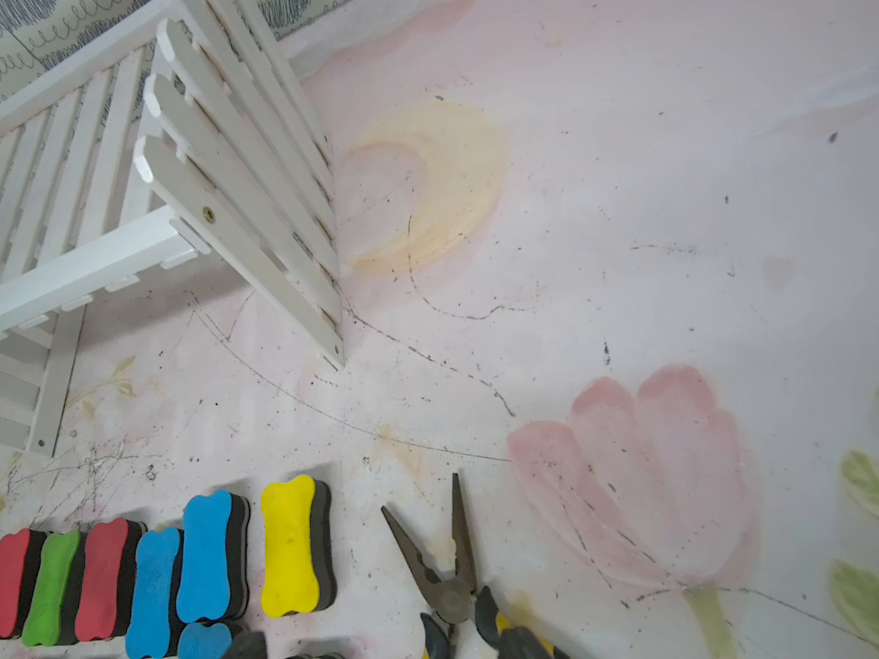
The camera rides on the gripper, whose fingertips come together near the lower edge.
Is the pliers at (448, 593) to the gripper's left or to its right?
right
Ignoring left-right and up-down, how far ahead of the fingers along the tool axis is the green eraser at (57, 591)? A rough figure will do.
6 in
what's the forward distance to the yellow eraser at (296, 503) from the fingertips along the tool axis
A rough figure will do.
6 in
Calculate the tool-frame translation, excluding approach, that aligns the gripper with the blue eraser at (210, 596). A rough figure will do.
4 in left / 5 in down
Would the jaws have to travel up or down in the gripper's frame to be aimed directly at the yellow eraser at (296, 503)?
down
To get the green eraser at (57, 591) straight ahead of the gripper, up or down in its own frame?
down
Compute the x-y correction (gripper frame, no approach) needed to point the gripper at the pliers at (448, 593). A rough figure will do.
1 in right / 4 in down
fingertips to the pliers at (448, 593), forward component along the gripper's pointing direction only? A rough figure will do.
4 in
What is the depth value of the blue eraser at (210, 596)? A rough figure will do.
11 in
